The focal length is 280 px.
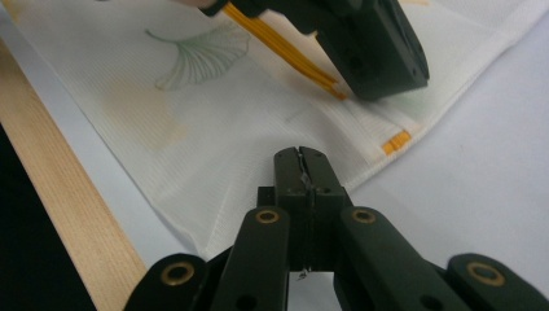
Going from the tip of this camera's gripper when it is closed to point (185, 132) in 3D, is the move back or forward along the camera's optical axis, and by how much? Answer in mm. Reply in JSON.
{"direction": "forward", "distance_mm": 25}

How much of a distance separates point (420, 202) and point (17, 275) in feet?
0.636

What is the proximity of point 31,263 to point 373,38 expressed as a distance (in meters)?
0.190

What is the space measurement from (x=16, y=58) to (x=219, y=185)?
6.37 inches

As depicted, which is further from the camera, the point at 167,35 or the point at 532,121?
the point at 167,35

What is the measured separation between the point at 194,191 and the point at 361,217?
8.1cm

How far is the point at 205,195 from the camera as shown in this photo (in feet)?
0.402

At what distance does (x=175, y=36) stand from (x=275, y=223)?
139 mm

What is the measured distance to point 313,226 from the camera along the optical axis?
0.069m

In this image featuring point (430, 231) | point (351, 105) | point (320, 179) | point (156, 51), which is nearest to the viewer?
point (320, 179)

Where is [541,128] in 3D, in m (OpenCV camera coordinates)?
(0.107, -0.011, 0.112)

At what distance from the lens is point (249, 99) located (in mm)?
137

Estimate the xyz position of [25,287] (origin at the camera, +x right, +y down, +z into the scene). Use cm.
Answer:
(-12.4, 6.6, 14.0)

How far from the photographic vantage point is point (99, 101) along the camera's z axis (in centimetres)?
15.2

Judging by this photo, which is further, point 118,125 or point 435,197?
point 118,125

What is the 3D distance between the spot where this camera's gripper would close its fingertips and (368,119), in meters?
0.040

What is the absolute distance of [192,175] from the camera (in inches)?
5.02

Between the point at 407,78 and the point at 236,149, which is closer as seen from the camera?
the point at 407,78

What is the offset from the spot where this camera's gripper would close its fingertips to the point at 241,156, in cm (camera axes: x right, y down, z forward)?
(-2.3, -0.6, 1.3)

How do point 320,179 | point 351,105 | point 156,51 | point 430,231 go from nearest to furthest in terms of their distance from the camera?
point 320,179 → point 430,231 → point 351,105 → point 156,51

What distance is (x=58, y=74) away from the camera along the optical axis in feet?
0.535

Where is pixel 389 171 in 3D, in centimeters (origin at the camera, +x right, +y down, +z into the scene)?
(4.6, 0.7, 11.2)

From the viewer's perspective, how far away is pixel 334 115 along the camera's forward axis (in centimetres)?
12.5

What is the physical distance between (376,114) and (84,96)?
0.503 ft

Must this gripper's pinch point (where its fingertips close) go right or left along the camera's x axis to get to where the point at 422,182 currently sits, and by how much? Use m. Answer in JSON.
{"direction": "right", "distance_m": 0.049}

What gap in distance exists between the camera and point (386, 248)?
5.3cm

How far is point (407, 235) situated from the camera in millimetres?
102
